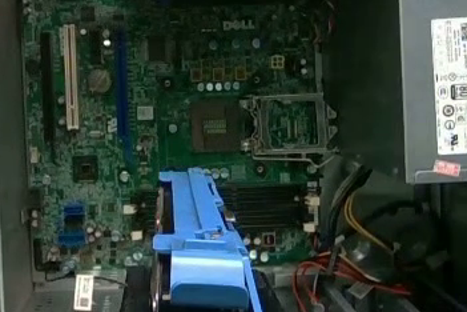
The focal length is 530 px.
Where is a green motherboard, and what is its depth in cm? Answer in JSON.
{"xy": [147, 86], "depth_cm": 44.0}
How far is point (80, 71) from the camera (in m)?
0.437
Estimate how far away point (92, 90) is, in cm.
43.4
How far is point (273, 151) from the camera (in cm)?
42.9
